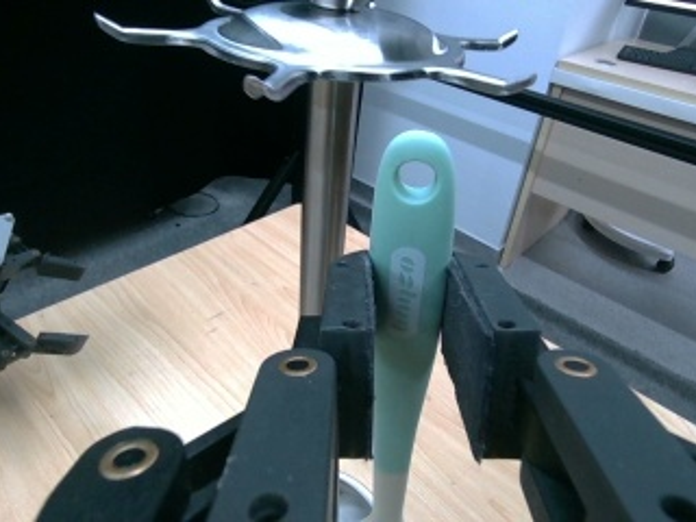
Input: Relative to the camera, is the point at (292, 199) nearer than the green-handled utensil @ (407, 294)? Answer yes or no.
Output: no
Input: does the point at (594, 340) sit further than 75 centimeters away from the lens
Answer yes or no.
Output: yes
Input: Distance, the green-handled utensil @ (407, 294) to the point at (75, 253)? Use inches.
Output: approximately 70.3 inches
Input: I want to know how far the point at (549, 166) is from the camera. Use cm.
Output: approximately 142.9 centimeters
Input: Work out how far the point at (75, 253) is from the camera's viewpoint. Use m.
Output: approximately 1.624 meters
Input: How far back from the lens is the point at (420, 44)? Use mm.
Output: approximately 140 millimeters
